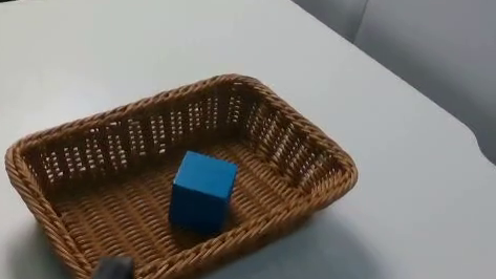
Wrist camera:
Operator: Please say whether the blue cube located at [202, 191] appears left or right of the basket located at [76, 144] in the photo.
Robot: right
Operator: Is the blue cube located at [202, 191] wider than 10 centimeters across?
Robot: nope
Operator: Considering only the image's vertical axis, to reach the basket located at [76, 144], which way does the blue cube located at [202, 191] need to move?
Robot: up
